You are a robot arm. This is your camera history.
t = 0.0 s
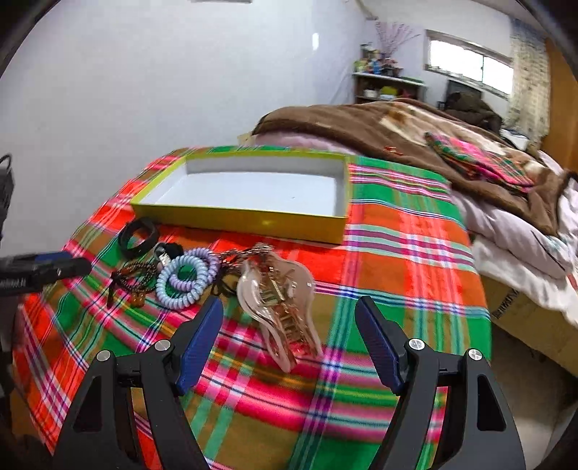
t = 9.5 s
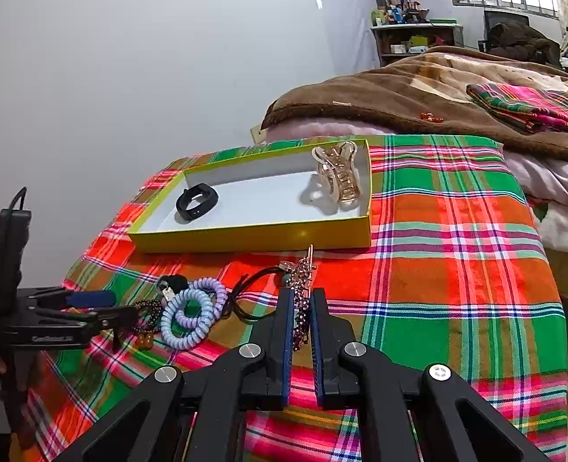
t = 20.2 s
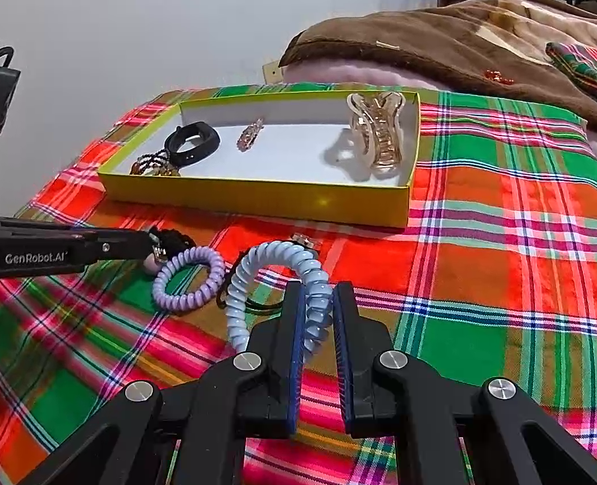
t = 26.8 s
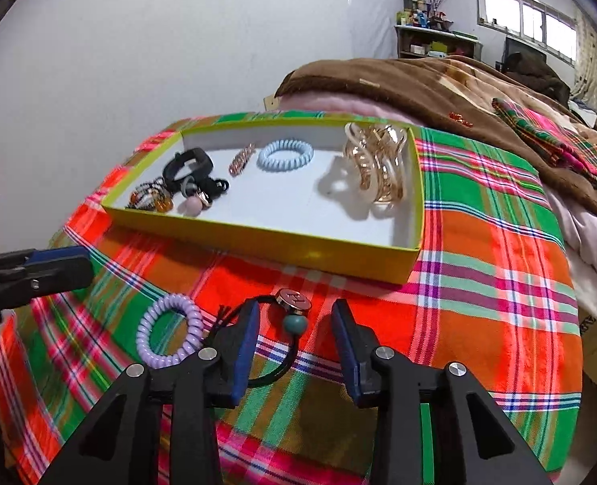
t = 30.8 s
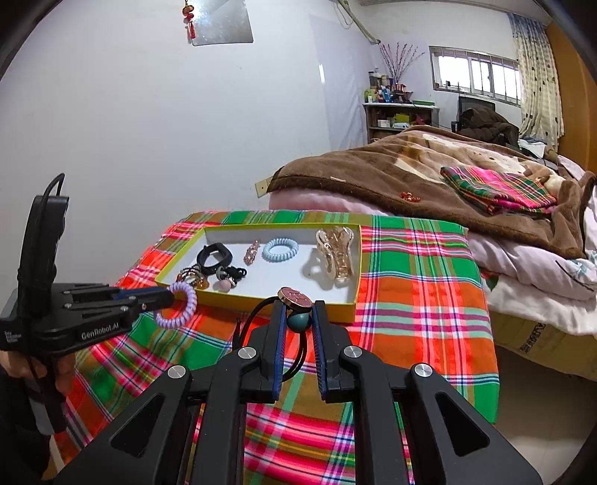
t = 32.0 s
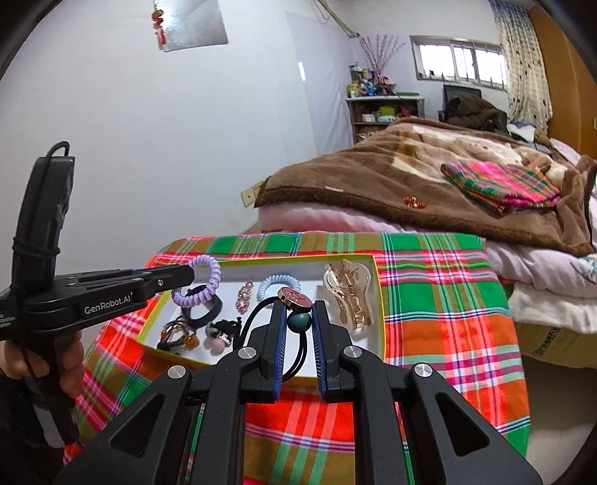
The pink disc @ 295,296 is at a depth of 0.128m.
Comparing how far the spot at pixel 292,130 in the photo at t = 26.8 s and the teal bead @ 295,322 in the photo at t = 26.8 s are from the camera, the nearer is the teal bead @ 295,322 in the photo at t = 26.8 s.
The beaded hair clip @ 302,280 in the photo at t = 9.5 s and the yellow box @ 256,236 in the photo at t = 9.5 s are 0.109m apart.
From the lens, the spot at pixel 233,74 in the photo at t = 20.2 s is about 1.138m away.
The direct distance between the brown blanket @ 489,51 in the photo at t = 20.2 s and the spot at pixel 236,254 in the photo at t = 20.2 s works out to 0.592m.
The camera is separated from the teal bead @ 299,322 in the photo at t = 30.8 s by 0.117m.
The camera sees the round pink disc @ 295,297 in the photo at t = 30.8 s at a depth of 0.126m.
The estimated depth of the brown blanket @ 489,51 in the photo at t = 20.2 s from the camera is 0.501m.
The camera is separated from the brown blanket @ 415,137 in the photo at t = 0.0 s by 0.602m.
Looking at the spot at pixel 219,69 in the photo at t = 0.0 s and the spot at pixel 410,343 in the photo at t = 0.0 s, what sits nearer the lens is the spot at pixel 410,343 in the photo at t = 0.0 s.
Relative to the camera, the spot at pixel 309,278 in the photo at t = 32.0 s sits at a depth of 0.295m.
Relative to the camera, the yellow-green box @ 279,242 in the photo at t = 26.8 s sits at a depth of 0.137m.
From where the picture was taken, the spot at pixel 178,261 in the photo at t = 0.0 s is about 0.189m away.
